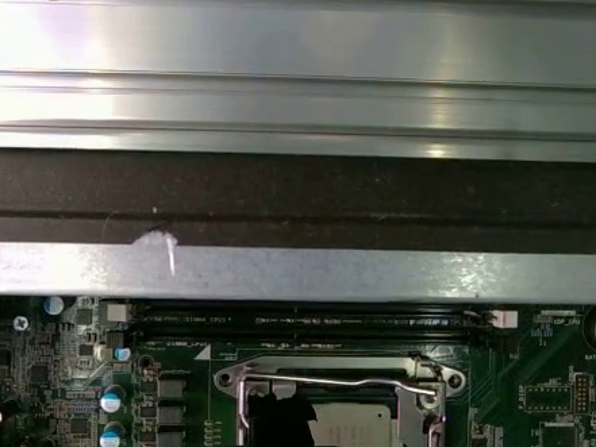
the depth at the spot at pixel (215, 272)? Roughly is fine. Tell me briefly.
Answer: 7 cm.
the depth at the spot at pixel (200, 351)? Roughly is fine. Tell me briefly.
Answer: 21 cm.
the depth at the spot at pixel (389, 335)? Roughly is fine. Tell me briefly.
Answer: 22 cm.
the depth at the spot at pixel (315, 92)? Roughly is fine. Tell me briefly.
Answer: 25 cm.
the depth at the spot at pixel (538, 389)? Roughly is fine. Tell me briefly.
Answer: 23 cm.
